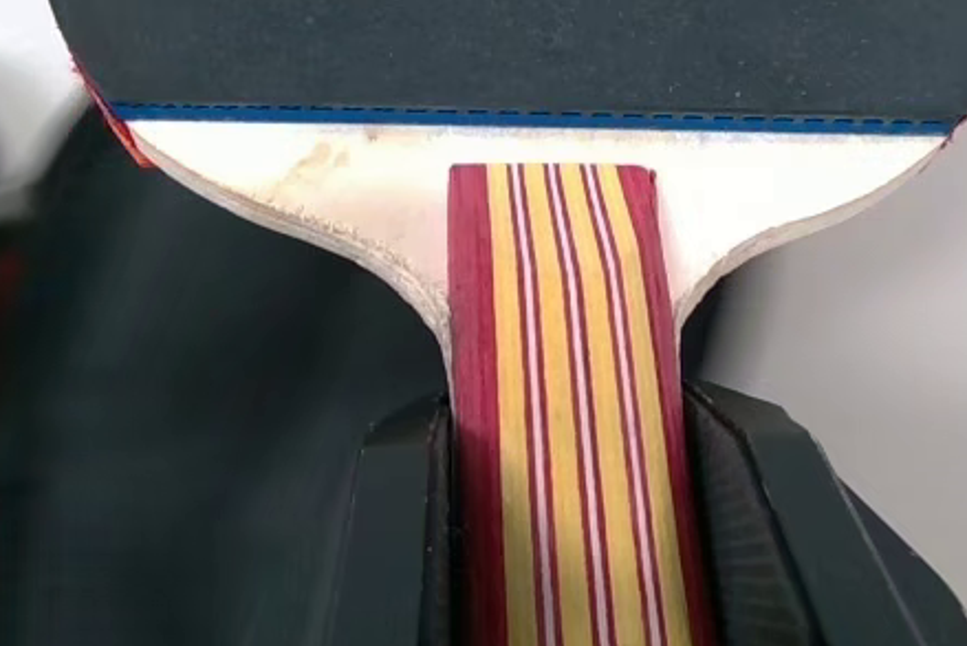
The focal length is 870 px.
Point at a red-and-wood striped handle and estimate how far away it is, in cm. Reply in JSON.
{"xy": [591, 640], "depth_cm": 7.4}
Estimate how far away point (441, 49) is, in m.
0.113
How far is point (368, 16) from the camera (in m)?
0.114
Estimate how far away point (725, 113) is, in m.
0.113
